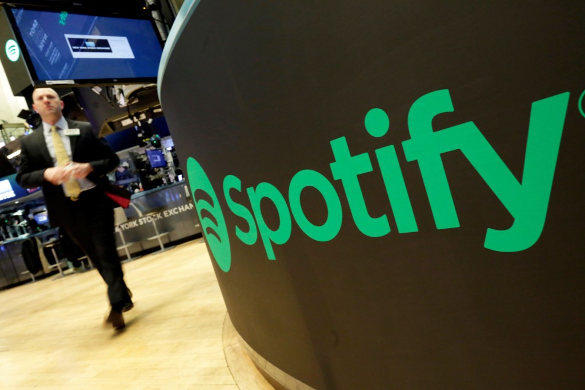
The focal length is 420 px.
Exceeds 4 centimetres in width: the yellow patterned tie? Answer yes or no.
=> Yes
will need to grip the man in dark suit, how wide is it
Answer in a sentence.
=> Side to side, the width of the man in dark suit is about 55 centimetres.
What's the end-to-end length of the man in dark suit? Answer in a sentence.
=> The estimate for the length of the man in dark suit is 169 centimetres.
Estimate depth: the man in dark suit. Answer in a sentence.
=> The camera sees the man in dark suit at a depth of 277 centimetres.
